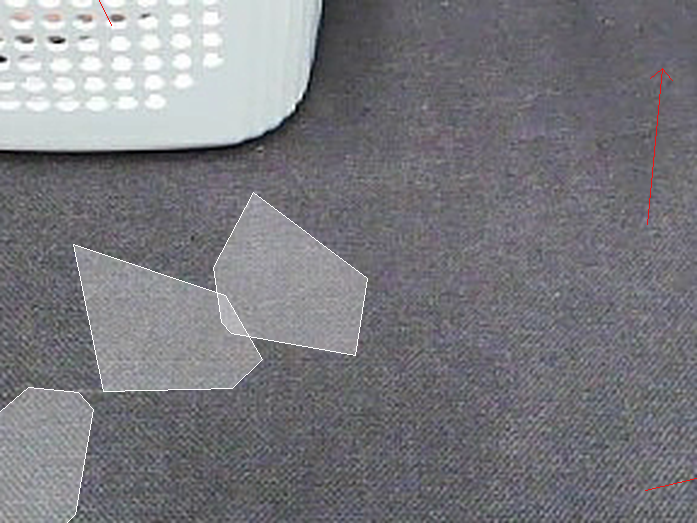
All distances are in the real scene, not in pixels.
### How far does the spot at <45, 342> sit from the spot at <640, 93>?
23.7 cm

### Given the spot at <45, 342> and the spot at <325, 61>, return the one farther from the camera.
the spot at <325, 61>

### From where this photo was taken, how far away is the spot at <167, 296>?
38.9 cm

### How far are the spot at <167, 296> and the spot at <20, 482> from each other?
7.2 cm

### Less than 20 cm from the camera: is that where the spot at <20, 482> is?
no

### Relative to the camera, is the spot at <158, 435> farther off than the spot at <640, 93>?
no

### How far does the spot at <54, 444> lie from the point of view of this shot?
36.1 cm

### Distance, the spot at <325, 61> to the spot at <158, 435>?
16.2 cm

